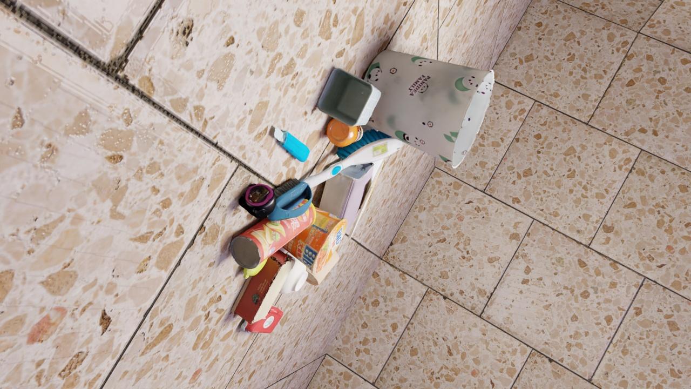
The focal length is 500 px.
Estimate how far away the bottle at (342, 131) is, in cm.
111.5
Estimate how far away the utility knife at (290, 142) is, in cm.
92.8
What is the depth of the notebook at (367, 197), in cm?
137.9
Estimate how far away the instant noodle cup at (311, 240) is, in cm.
118.2
